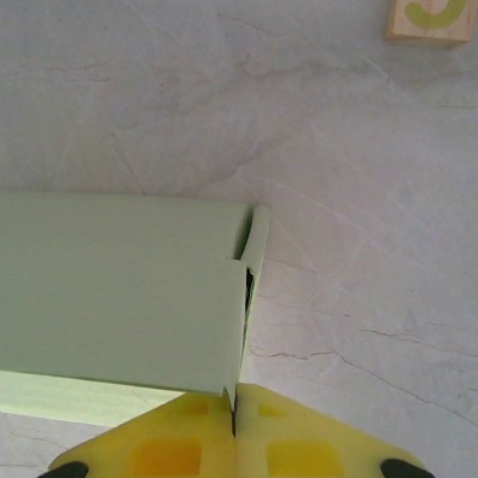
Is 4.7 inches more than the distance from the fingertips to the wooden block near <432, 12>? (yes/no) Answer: no
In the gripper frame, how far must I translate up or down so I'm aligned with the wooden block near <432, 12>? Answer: 2.7 inches up
